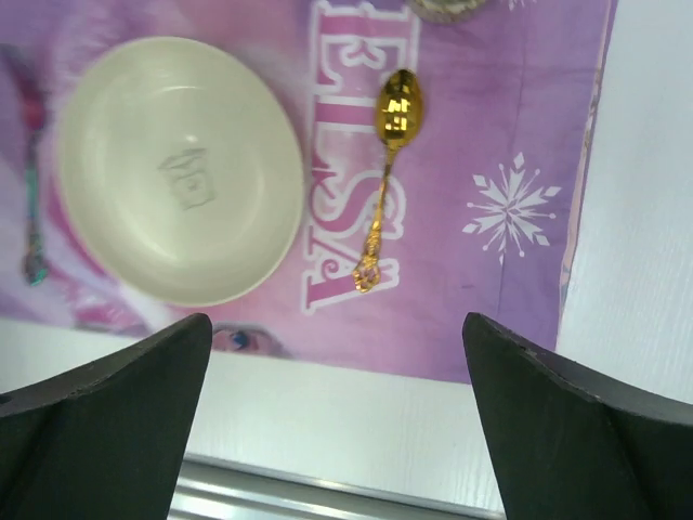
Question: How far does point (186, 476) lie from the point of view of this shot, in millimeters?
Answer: 414 millimeters

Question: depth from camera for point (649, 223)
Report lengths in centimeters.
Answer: 29.6 centimeters

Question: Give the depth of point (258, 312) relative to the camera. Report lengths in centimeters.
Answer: 35.7 centimeters

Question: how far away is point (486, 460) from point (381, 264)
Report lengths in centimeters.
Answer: 19.2 centimeters

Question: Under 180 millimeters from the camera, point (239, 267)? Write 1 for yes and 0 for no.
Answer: 0

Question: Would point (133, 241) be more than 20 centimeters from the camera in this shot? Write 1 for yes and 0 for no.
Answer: 1

